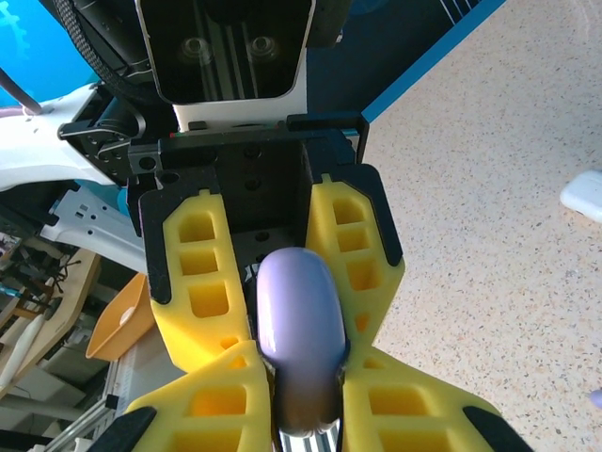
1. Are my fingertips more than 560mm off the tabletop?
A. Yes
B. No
B.
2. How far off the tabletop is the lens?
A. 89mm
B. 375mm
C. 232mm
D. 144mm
B.
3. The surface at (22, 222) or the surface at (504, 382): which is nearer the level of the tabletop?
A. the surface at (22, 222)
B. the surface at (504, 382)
B.
